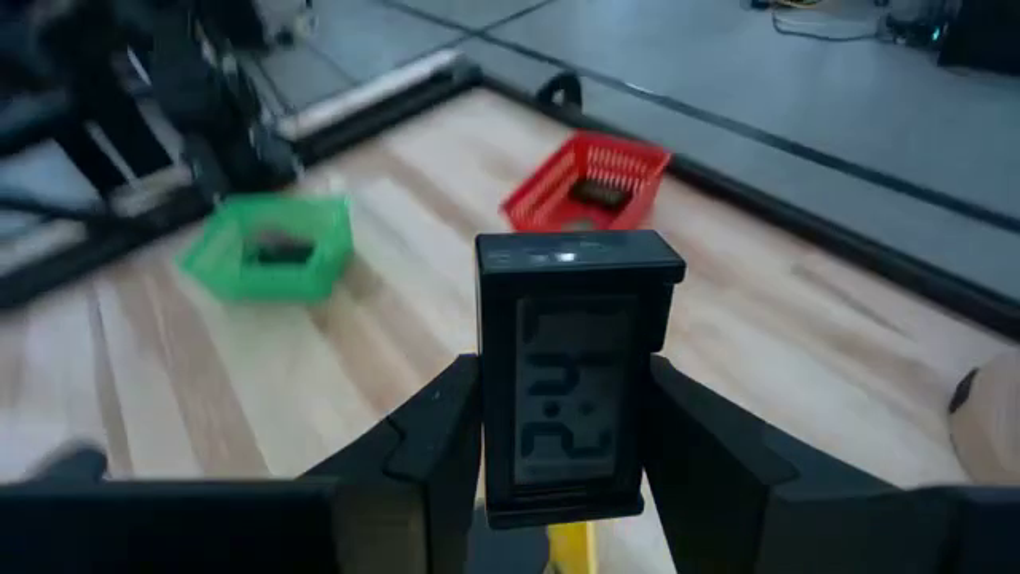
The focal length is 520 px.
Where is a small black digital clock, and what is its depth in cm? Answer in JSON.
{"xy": [577, 370], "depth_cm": 9.5}
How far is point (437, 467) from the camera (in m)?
0.06
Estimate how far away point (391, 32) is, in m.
3.69
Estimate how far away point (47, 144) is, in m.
0.95
